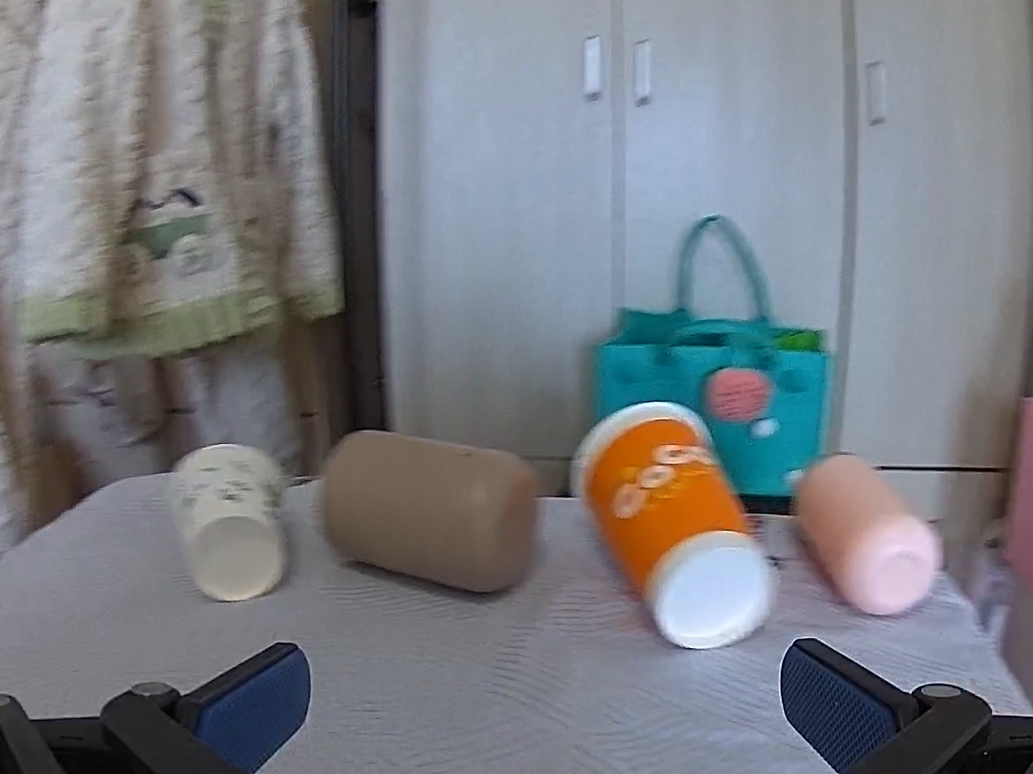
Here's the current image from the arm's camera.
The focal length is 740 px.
If the brown cup located at column 431, row 511 were nudged slightly to the right in the image, would the gap between it and the pink cup located at column 869, row 536 in the photo shrink? yes
Scanning the photo from left to right, which object comes up first: the pink cup located at column 869, row 536 or the orange cup located at column 677, row 526? the orange cup
If someone pokes the left side of the brown cup located at column 431, row 511 from the camera's perspective, does it slide closer or farther with respect to the orange cup located at column 677, row 526? closer
